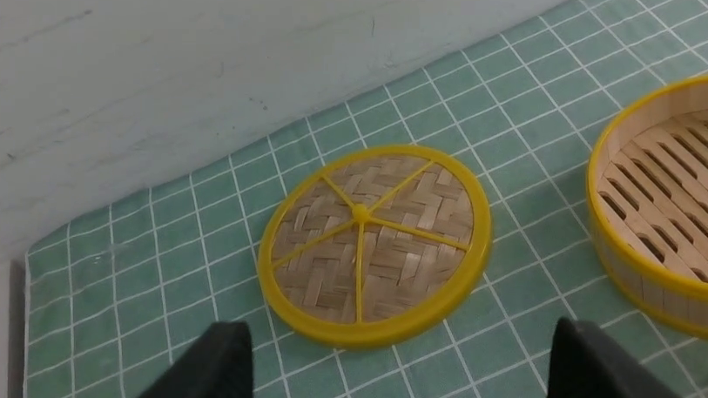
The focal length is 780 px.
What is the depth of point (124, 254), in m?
0.864
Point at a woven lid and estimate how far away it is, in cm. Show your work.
Position in the image: (380, 227)
Edge pixels: (270, 297), (484, 196)
Apparent size = √((484 - 270)² + (297 - 196)²) = 237 px
Physical size ≈ 22.2 cm
Depth = focal length × physical size / apparent size = 780 × 22.2 / 237 = 73.1 cm
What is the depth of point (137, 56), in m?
0.812
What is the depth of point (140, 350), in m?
0.769
